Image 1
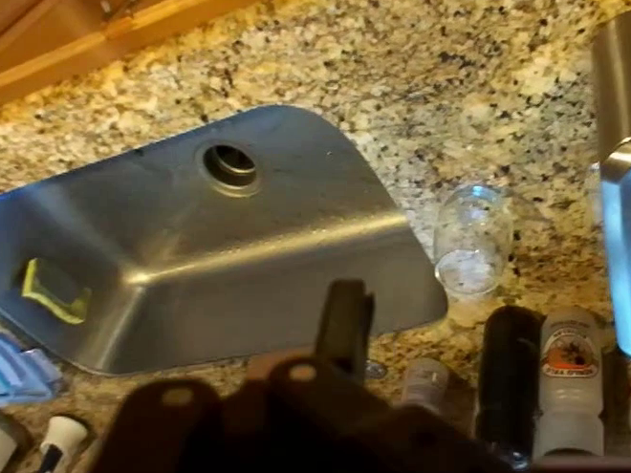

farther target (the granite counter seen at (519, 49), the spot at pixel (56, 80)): the spot at pixel (56, 80)
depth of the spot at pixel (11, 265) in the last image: 125.3 centimeters
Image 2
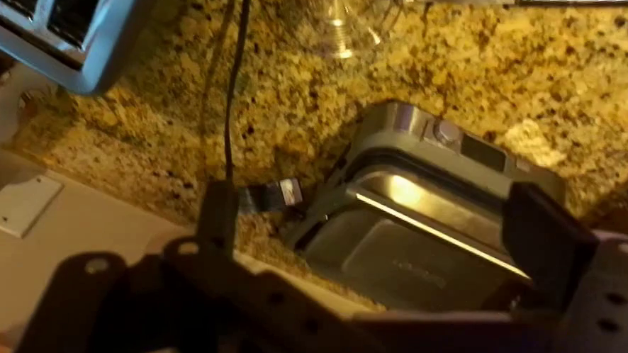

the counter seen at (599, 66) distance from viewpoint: 64.2 centimeters
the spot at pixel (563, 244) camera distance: 13.6 centimeters
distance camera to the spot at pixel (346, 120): 76.0 centimeters
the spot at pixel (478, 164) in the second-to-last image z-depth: 75.0 centimeters
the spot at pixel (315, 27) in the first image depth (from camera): 69.2 centimeters
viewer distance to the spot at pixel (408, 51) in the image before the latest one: 67.9 centimeters
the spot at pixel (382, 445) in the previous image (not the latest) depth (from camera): 9.0 centimeters
